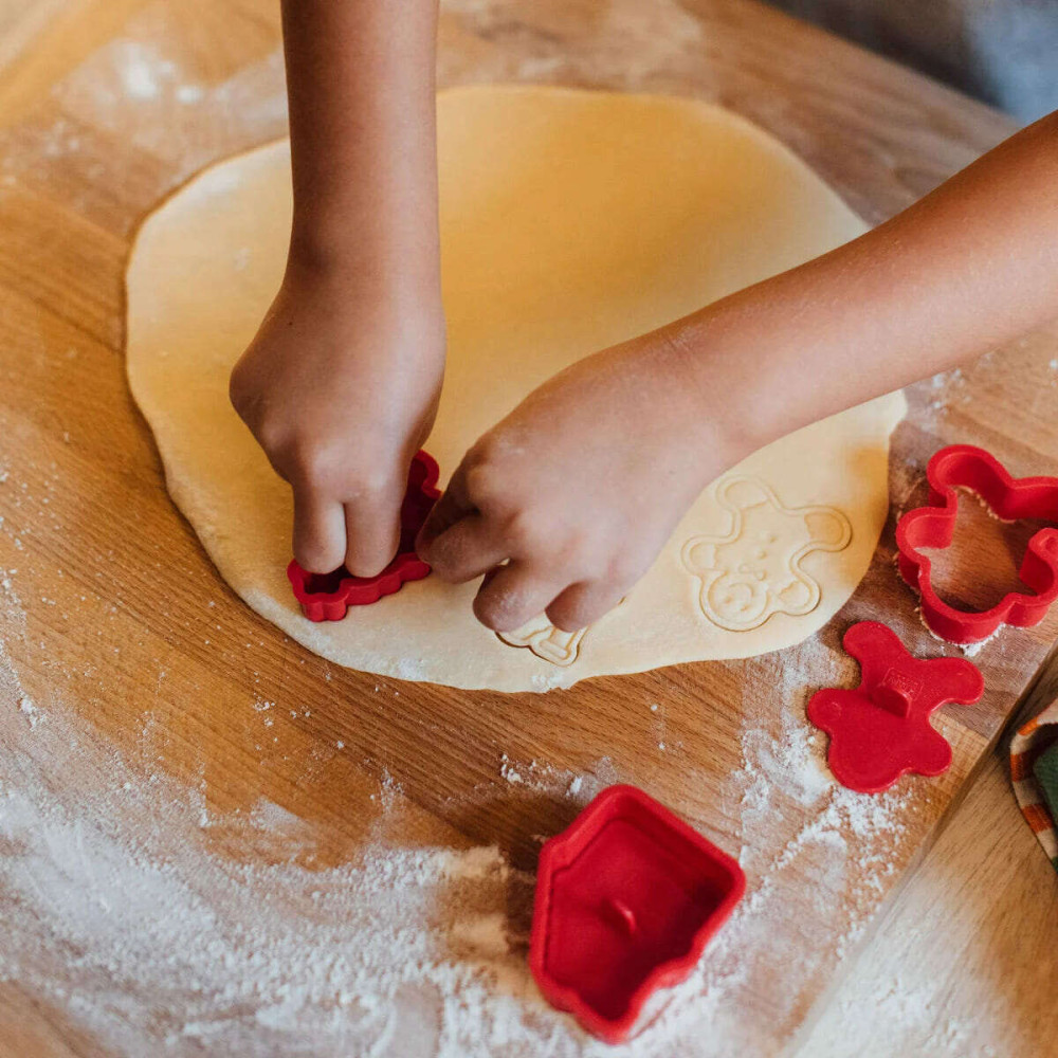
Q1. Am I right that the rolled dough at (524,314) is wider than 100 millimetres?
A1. Yes.

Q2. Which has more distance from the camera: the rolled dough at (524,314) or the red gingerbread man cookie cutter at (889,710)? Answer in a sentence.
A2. Between the rolled dough at (524,314) and the red gingerbread man cookie cutter at (889,710), the one that lies farther from the camera is the rolled dough.

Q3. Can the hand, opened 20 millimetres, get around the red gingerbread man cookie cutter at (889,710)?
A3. No.

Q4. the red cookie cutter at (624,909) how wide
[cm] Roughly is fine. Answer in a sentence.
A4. The red cookie cutter at (624,909) is roughly 5 centimetres across.

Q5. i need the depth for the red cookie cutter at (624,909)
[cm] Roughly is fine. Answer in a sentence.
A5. Looking through the camera, the red cookie cutter at (624,909) is about 49 centimetres away.

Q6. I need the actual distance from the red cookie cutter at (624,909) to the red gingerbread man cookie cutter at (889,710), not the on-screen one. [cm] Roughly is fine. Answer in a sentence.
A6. The 3D distance between the red cookie cutter at (624,909) and the red gingerbread man cookie cutter at (889,710) comes to 12 centimetres.

